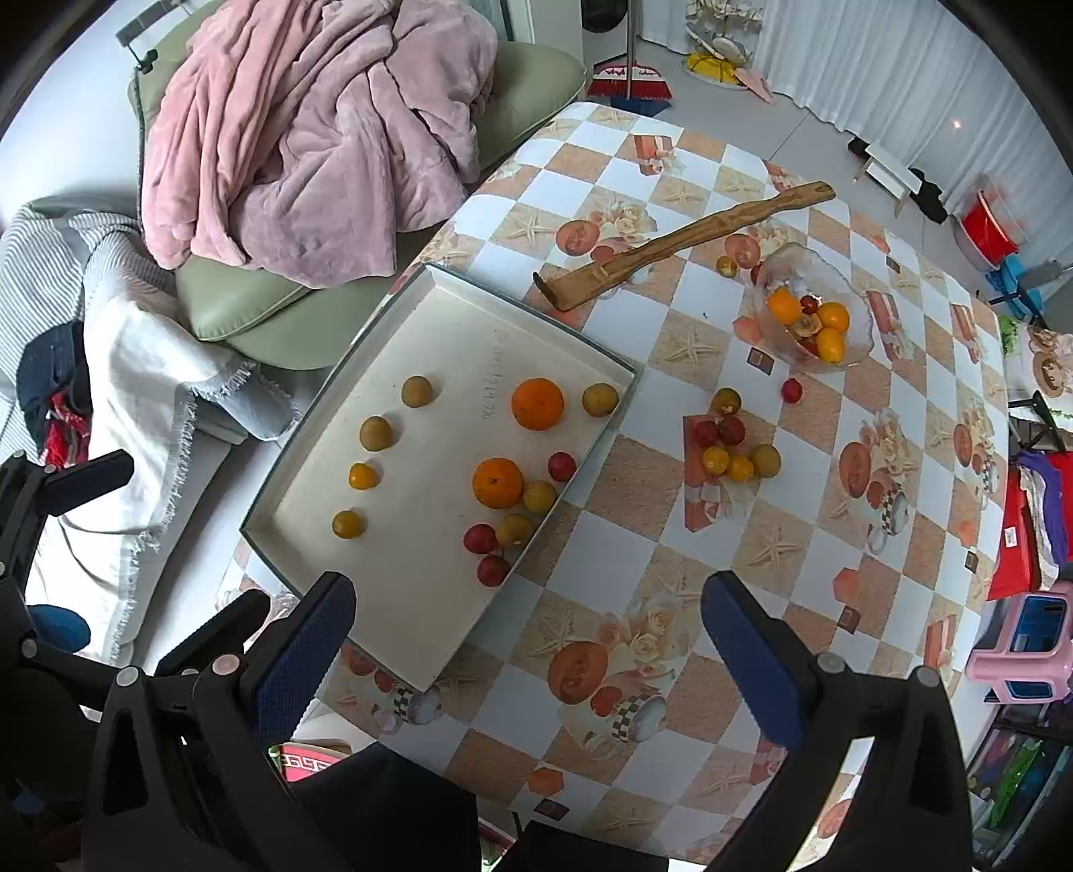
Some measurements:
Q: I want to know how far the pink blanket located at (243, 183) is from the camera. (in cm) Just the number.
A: 43.5
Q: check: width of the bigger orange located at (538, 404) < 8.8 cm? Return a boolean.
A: True
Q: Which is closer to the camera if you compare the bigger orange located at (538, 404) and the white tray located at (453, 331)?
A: bigger orange
